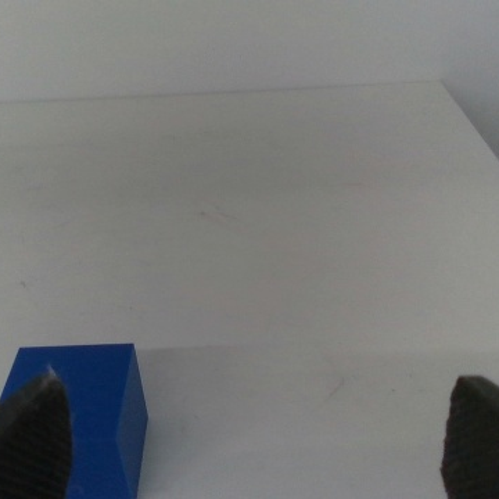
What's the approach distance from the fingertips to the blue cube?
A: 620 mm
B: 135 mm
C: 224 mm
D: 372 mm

B

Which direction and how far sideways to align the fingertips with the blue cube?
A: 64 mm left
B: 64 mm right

A

